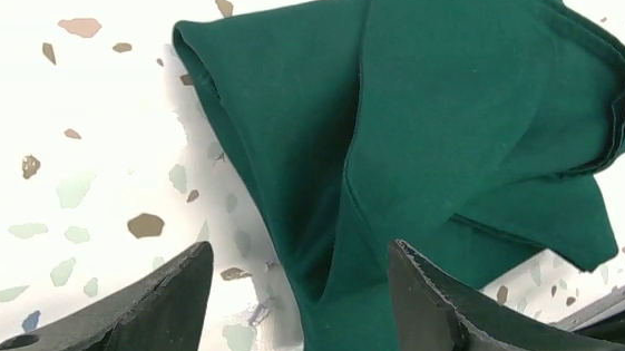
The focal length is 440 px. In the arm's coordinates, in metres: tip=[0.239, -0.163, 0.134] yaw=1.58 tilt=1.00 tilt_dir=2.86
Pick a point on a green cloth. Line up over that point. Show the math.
Green cloth: at (440, 109)
Where the gripper would land: (222, 232)
Error right in the picture ≈ 0.091 m
Error up in the picture ≈ 0.064 m
Picture right, in the arm's axes = (cos(yaw), sin(yaw)) = (cos(1.58), sin(1.58)) = (-0.009, 1.000)
Picture up, in the arm's axes = (-sin(yaw), cos(yaw)) = (-1.000, -0.009)
Move = error right × picture right + error up × picture up = 0.091 × (-0.009, 1.000) + 0.064 × (-1.000, -0.009) = (-0.065, 0.090) m
Target = tip + move = (0.239, -0.163) + (-0.065, 0.090) = (0.174, -0.073) m
Distance to move = √((-0.065)² + 0.090²) = 0.111 m
Lined up to begin with (within 0.02 m)? 0.111 ≥ 0.02, so no
